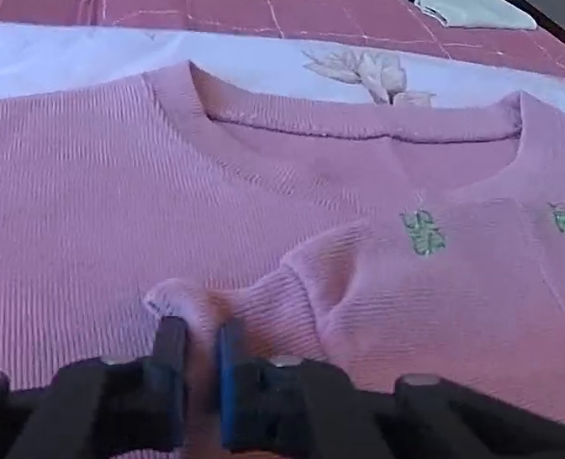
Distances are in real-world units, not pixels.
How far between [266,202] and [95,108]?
0.243 feet

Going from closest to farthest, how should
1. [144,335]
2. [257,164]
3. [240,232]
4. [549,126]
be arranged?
[144,335]
[240,232]
[257,164]
[549,126]

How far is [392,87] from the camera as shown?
291 mm

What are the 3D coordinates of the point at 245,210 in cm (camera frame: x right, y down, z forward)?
(-1.1, -0.6, 19.8)

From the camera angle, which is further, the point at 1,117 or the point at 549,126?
the point at 549,126

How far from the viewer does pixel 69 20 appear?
91.6 centimetres

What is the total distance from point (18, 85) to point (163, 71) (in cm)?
5.8

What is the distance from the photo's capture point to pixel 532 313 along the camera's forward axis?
185 millimetres

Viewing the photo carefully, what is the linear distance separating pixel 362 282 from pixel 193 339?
0.056 m

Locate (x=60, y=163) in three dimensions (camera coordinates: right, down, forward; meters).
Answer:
(-0.072, -0.021, 0.195)

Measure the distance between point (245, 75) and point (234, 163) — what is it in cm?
6.9

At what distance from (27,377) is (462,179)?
0.178 metres

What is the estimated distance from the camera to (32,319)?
14.6 cm

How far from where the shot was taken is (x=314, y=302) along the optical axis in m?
0.166

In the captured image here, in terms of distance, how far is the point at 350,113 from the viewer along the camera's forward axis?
25.9 cm

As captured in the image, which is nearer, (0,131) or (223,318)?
(223,318)

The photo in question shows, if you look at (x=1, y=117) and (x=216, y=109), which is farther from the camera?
(x=216, y=109)

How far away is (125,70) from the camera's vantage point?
9.81 inches

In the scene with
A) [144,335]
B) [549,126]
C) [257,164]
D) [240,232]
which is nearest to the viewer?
[144,335]

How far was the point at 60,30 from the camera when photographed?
0.266 m

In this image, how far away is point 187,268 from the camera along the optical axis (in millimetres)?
172

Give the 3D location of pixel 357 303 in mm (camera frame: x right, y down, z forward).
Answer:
(21, 20, 170)

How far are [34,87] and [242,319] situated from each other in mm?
137
